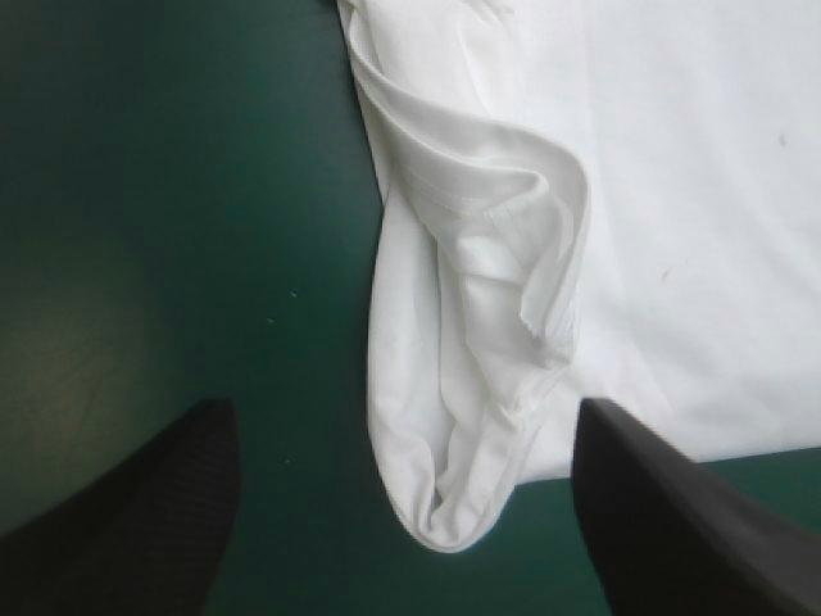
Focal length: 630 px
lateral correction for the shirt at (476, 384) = Right
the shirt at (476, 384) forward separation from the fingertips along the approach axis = 0.108 metres
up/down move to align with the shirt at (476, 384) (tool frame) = 0.051 metres down
